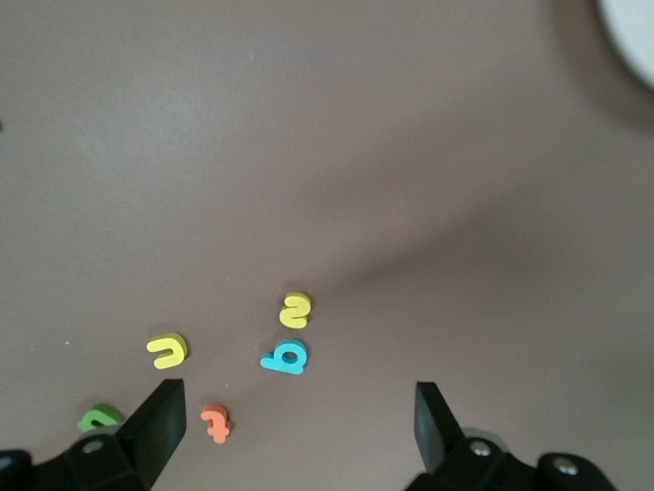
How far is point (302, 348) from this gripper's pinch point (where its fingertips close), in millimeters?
126

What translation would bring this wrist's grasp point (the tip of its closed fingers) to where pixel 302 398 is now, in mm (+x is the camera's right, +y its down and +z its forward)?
(-10, 58, 145)

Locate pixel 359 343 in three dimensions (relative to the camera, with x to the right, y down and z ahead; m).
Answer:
(0.022, 0.072, 0.297)

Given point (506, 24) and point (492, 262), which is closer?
point (506, 24)

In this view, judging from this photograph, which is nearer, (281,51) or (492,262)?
(281,51)

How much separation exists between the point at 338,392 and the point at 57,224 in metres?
0.234

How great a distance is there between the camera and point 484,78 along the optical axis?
0.248 meters

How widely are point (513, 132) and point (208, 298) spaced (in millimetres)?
236

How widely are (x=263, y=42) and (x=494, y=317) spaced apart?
0.811 feet

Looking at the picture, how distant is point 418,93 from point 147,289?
0.226 m

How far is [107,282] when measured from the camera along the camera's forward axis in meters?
0.276

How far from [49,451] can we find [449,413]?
0.339 meters

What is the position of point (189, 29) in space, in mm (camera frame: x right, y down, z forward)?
(-84, -131, 235)

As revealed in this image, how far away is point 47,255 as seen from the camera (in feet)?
0.881

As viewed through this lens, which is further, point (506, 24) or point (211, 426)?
point (211, 426)

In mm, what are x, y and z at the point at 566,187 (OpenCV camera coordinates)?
(162, -41, 268)

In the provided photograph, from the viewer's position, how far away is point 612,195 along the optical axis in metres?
0.271

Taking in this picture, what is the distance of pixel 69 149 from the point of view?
25.1 centimetres

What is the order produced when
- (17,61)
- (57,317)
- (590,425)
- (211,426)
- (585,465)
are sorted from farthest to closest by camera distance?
(590,425) > (211,426) > (57,317) > (17,61) > (585,465)

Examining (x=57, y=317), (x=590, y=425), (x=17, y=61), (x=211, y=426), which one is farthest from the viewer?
(x=590, y=425)

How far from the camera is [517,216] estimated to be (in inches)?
10.76

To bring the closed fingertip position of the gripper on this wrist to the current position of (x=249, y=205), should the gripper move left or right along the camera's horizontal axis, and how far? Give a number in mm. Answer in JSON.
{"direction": "left", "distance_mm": 43}

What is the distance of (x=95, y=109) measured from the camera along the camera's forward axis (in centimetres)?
24.5

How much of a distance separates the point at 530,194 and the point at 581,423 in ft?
0.666

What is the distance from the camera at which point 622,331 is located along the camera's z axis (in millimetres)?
301

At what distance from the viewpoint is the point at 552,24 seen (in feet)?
0.786

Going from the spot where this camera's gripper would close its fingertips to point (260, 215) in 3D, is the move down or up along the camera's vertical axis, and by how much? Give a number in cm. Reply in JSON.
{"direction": "up", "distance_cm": 8.1}
